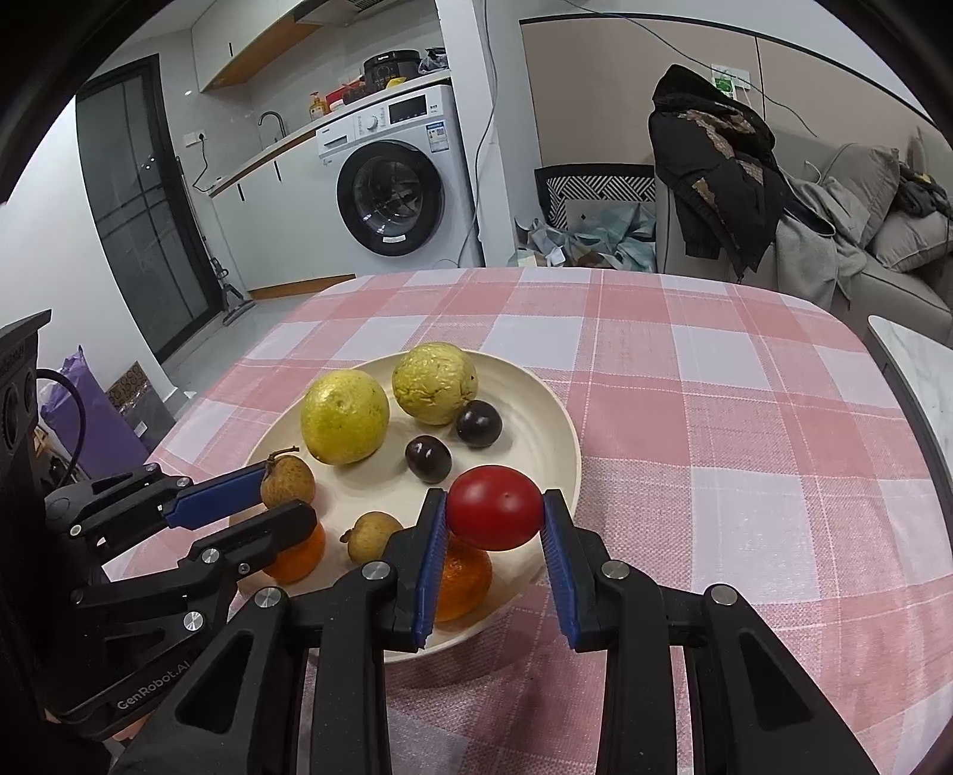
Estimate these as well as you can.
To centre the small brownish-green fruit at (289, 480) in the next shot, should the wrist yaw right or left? left
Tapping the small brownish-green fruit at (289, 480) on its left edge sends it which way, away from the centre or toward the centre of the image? toward the centre
